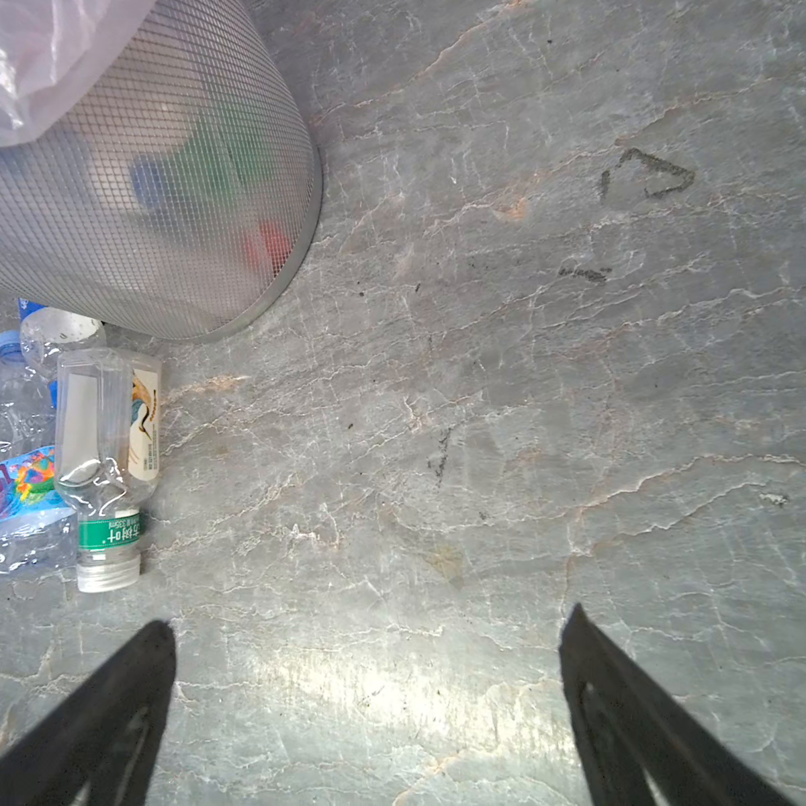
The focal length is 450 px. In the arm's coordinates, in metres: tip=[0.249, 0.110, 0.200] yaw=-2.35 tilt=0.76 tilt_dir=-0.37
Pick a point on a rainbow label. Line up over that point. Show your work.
Rainbow label: at (15, 481)
Spot straight below the gripper: (477, 547)
Gap right in the picture ≈ -0.346 m
Gap up in the picture ≈ 0.041 m
Picture right, in the arm's axes = (cos(yaw), sin(yaw)) = (cos(-2.35), sin(-2.35)) = (-0.703, -0.711)
Picture up, in the arm's axes = (-sin(yaw), cos(yaw)) = (0.711, -0.703)
Move = gap right · picture right + gap up · picture up = -0.346 · (-0.703, -0.711) + 0.041 · (0.711, -0.703) = (0.272, 0.217) m
New position = tip + move = (0.249, 0.110) + (0.272, 0.217) = (0.521, 0.327) m
Length of the move = √(0.272² + 0.217²) = 0.348 m
Lined up before moving (within 0.02 m)? 0.348 ≥ 0.02, so no
